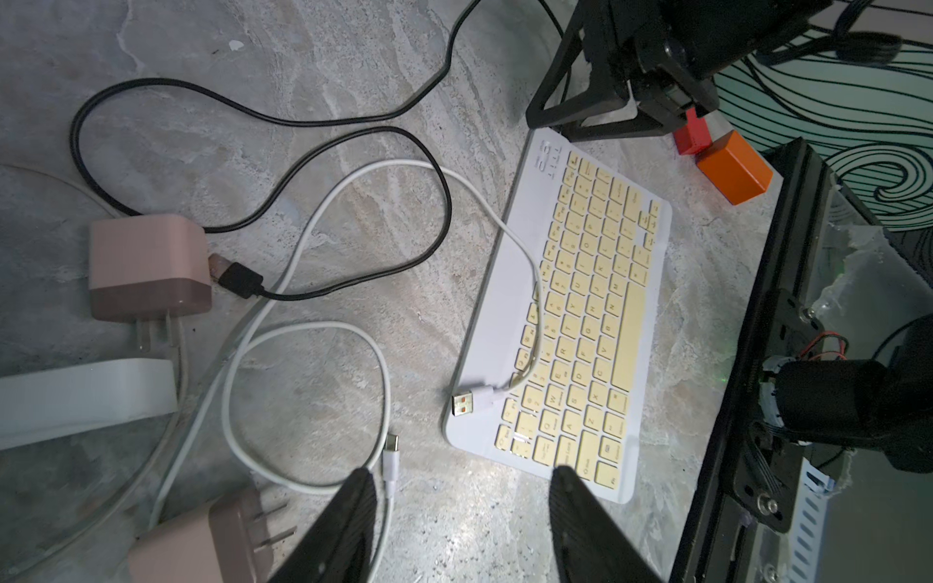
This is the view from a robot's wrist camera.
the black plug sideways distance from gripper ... Left: 5.1 inches.
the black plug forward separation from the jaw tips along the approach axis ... 4.2 inches.
